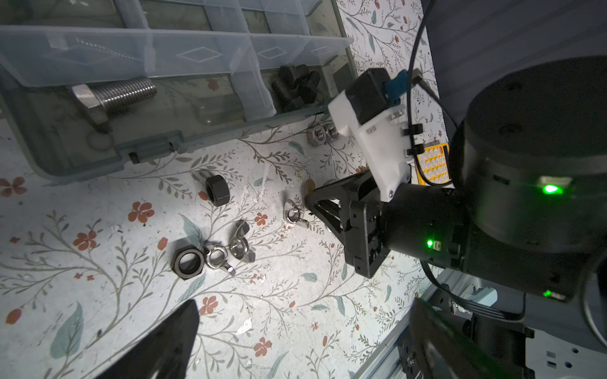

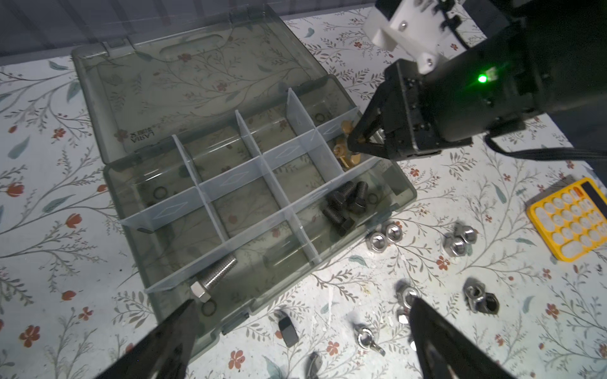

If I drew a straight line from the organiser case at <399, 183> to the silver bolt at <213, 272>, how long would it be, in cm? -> 24.6
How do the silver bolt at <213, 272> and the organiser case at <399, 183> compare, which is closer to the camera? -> silver bolt
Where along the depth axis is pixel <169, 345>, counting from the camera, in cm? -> 7.4
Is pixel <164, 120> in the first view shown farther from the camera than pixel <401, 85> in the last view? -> Yes
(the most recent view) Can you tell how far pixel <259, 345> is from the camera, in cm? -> 23.1
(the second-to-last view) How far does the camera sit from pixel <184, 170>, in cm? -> 19.4
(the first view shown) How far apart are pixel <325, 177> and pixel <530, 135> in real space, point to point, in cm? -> 21.6
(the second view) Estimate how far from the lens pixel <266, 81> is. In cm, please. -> 34.1
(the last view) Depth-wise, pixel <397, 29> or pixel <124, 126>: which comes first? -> pixel <397, 29>
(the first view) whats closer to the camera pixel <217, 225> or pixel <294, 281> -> pixel <217, 225>
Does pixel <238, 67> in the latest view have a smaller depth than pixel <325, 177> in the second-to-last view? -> No
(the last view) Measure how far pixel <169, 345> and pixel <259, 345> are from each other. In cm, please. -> 19.1
